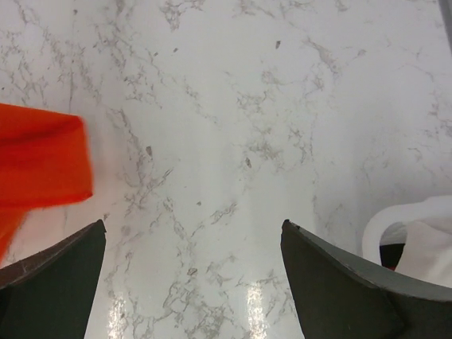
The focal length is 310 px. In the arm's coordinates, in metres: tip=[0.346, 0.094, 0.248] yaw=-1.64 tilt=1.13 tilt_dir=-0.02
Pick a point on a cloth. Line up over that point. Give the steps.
Cloth: at (426, 258)
Where the gripper would land: (212, 253)
Gap right in the image ≈ 0.175 m
Gap up in the image ≈ -0.011 m
Image right, in the arm's axes = (cos(yaw), sin(yaw)) = (cos(-1.64), sin(-1.64)) = (-0.069, -0.998)
Image up, in the arm's axes = (-sin(yaw), cos(yaw)) = (0.998, -0.069)
Move = gap right × image right + gap up × image up = 0.175 × (-0.069, -0.998) + (-0.011) × (0.998, -0.069) = (-0.023, -0.174) m
New position = tip + move = (0.346, 0.094) + (-0.023, -0.174) = (0.323, -0.080) m
Length of the move = √((-0.023)² + (-0.174)²) = 0.176 m
Already lined up (within 0.02 m)? 0.176 ≥ 0.02, so no
